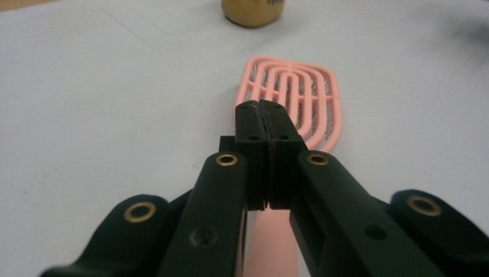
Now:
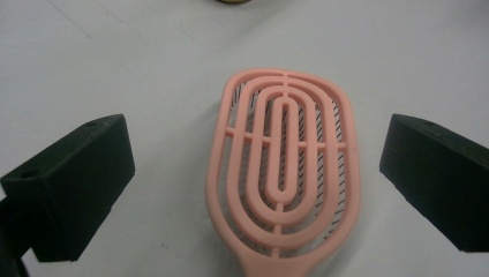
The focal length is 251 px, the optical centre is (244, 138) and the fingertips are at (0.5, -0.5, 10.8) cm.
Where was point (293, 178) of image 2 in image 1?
[295, 115]
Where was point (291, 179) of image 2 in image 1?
[293, 115]
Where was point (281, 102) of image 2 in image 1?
[287, 75]
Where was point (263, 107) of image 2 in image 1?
[273, 77]
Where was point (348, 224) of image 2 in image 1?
[336, 135]
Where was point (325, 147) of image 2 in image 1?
[317, 98]
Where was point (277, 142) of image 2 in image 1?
[284, 96]
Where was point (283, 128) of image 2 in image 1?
[287, 88]
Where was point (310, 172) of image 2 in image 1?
[307, 111]
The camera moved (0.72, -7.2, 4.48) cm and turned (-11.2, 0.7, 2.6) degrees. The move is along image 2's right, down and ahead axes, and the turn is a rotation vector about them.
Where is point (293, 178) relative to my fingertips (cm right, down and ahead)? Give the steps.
Match in image 1: (295, 115)
Lens distortion: small
Corrected for the turn = (295, 115) rotated by (11.2, -0.7, -2.6) degrees = (291, 62)
Shift in y = 62 - 178 = -116 px
Pixels from centre = 62 - 138 = -76 px
Depth = (focal length · move down - pixels from centre · move ahead) / shift = (251 · (-7.2) - (-76) · 4.48) / (-116) = (-1807.2 - (-340.48)) / (-116) = -1466.72 / (-116) = 12.6 cm
Right of the camera = (x - centre x) · depth / focal length = (293 - 244) · 12.6 / 251 = 2.5 cm
Down from the camera = (y - centre y) · depth / focal length = (178 - 138) · 12.6 / 251 = 2.0 cm
Offset = (right, down, depth) - fingertips = (2.5, 2.0, 12.6) - (0.5, -0.5, 10.8) = (2.0, 2.5, 1.8) cm
Would closing now pinch that exact spot? no
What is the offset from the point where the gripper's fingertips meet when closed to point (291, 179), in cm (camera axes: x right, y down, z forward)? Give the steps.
Match in image 1: (293, 115)
Lens distortion: small
Corrected for the turn = (293, 115) rotated by (11.2, -0.7, -2.6) degrees = (289, 62)
Shift in y = 62 - 179 = -117 px
Pixels from centre = 62 - 138 = -76 px
Depth = (focal length · move down - pixels from centre · move ahead) / shift = (251 · (-7.2) - (-76) · 4.48) / (-117) = (-1807.2 - (-340.48)) / (-117) = -1466.72 / (-117) = 12.5 cm
Right of the camera = (x - centre x) · depth / focal length = (291 - 244) · 12.5 / 251 = 2.3 cm
Down from the camera = (y - centre y) · depth / focal length = (179 - 138) · 12.5 / 251 = 2.0 cm
Offset = (right, down, depth) - fingertips = (2.3, 2.0, 12.5) - (0.5, -0.5, 10.8) = (1.8, 2.5, 1.7) cm
Would closing now pinch that exact spot? no
